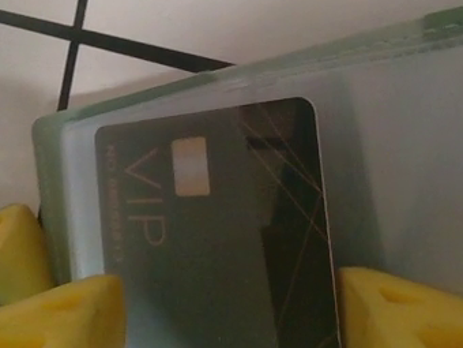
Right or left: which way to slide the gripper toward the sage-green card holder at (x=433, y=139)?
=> right
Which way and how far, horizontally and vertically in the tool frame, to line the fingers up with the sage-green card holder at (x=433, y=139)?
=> right by 1.3 inches, up by 1.1 inches
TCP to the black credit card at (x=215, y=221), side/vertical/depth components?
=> left by 0.1 inches, up by 0.3 inches, forward by 0.5 inches
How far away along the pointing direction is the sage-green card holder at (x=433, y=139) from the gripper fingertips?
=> 0.3 inches
